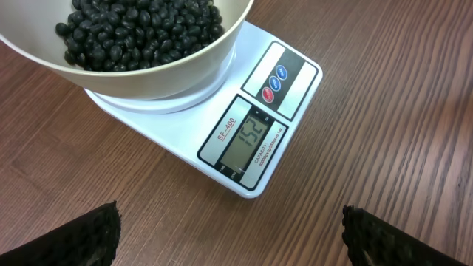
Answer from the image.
The approach depth from the fingertips to the display @ 237,155 is about 104 mm.
For the TCP to aim directly at the bowl @ 30,17, the required in-plane correction is 143 mm to the left and 72 mm up.
The remaining forward travel before the fingers are even with the scale @ 225,124 is 120 mm.
The axial distance from the jaws to the bowl @ 30,17 is 113 mm.
Taken left-right from the claw, the scale @ 225,124 is located 10 mm to the left.
